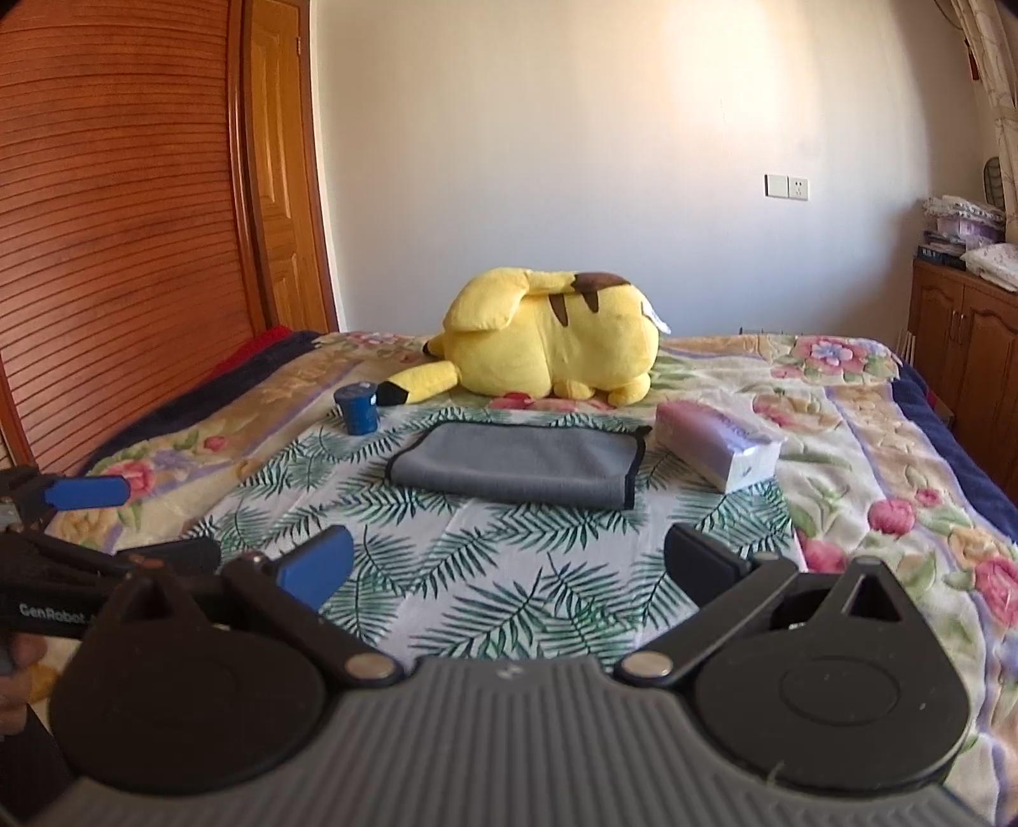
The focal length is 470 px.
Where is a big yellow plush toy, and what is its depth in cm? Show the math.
Location: (535, 334)
Opposite edges: (523, 269), (523, 392)
Span in the image = 392 - 269 = 123 px
Physical span ~ 21.6 cm
Depth = focal length * physical span / span in the image = 470 * 21.6 / 123 = 82.5 cm
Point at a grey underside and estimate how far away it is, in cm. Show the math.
Location: (503, 463)
Opposite edges: (400, 454), (629, 471)
Span in the image = sqrt((629 - 400)**2 + (471 - 454)**2) = 230 px
Physical span ~ 27.6 cm
Depth = focal length * physical span / span in the image = 470 * 27.6 / 230 = 56.4 cm
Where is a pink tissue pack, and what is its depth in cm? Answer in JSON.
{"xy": [730, 451], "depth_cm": 47.1}
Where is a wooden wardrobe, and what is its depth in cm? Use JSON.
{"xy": [132, 259], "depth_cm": 64.0}
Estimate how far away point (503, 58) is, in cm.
141.1
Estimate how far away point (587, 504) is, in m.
0.485
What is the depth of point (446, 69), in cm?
147.8
